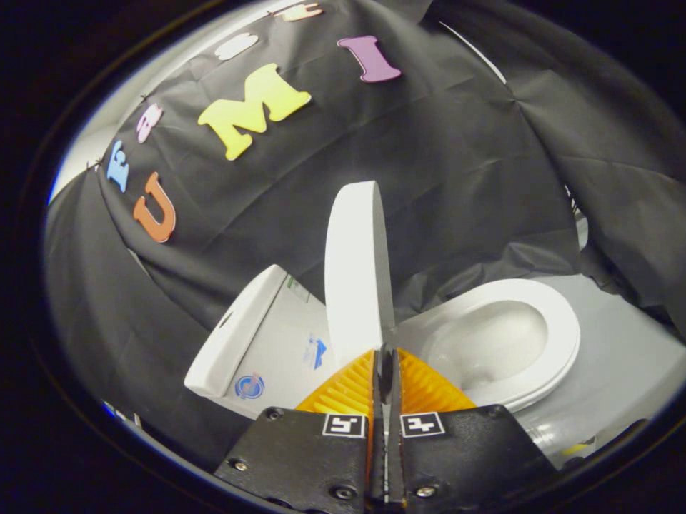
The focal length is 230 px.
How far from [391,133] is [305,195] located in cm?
42.2

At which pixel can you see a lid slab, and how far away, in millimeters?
[231, 335], 301 millimeters

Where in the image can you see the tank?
[260,343]

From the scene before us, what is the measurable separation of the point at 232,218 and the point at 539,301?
3.489 feet

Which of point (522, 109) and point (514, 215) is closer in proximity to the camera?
point (522, 109)

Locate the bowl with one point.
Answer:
(496,343)

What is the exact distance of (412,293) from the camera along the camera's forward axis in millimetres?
1095

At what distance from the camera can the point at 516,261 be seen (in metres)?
0.837

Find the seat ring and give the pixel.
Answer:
(562,357)

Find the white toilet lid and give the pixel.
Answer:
[353,271]

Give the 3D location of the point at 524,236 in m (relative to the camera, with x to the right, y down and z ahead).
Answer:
(0.787, -0.109, 0.776)

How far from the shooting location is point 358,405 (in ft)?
0.264

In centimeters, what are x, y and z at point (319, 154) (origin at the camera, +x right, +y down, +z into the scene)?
(-10.5, -42.9, 77.0)

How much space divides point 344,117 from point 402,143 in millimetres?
247

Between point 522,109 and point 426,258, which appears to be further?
point 426,258

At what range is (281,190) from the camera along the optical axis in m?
0.842

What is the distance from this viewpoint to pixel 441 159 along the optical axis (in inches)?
30.08

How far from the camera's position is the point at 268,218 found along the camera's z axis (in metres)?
0.900

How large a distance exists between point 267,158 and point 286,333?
2.340 ft

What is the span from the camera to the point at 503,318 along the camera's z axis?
1.215ft

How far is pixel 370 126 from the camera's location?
71.3 centimetres

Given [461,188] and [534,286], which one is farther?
[461,188]
